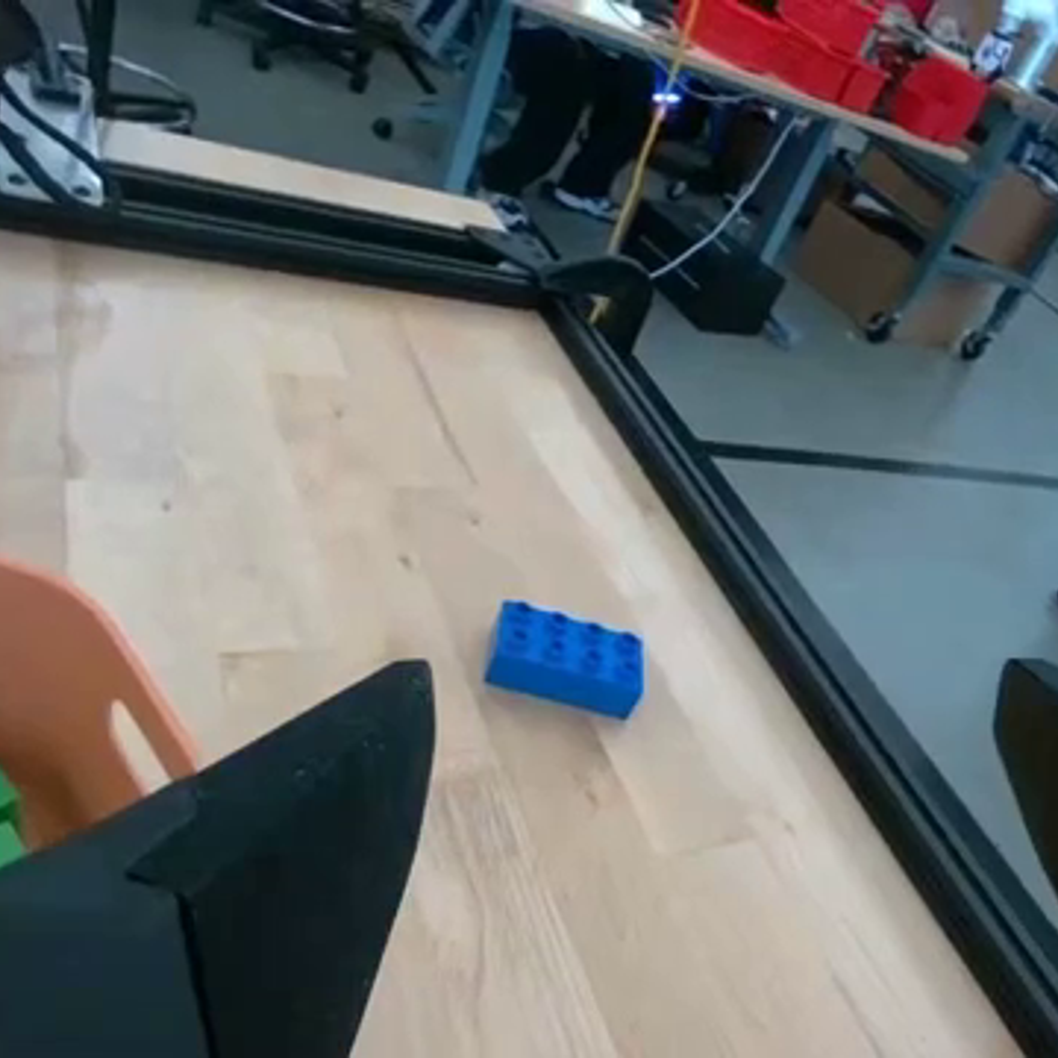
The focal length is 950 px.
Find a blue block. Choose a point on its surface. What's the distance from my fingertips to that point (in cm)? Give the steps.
Where the fingertips would meet: at (715, 694), depth ≈ 10.9 cm
Blue block: at (565, 659), depth ≈ 38.5 cm
Ahead = object depth - fingertip depth = 38.5 - 10.9 = 27.6 cm
Right of the fingertips ≈ -3.4 cm
Down from the fingertips ≈ 3.3 cm
Distance = sqrt(ahead^2 + right^2 + down^2) = sqrt(27.6^2 + (-3.4)^2 + 3.3^2) = 28.0 cm
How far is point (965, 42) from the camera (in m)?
3.14
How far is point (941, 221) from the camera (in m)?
3.36
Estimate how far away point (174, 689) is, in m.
0.33
